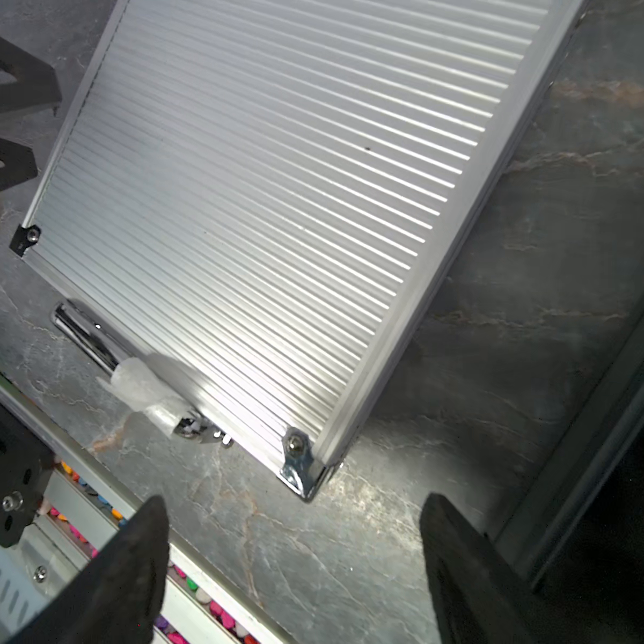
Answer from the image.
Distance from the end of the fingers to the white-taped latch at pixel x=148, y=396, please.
Close to 7.5 centimeters.
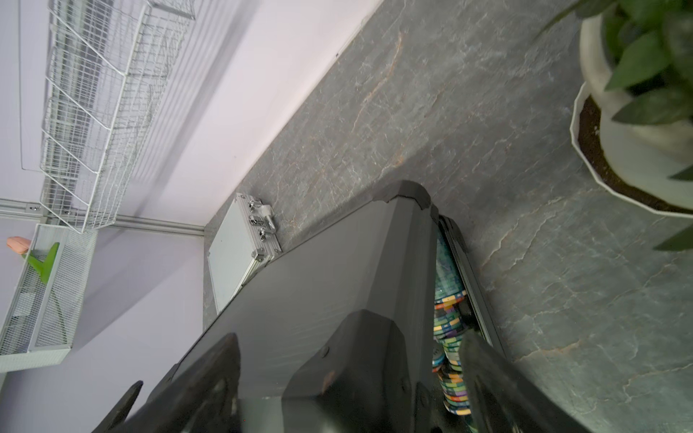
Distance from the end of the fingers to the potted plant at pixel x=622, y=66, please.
Close to 13.6 centimeters.
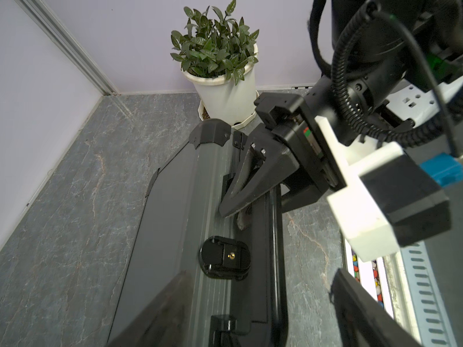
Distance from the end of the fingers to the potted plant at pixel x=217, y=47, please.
Close to 39.2 centimeters.
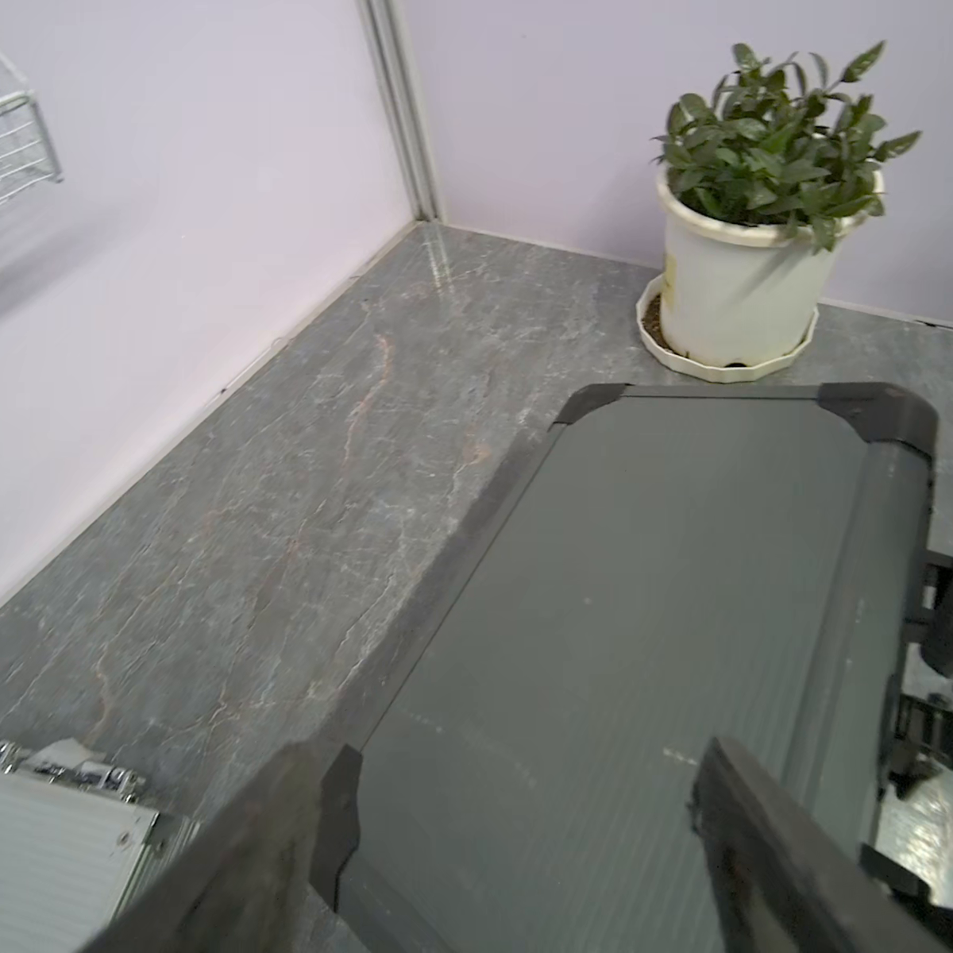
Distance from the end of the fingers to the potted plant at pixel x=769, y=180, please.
Close to 40.5 centimeters.
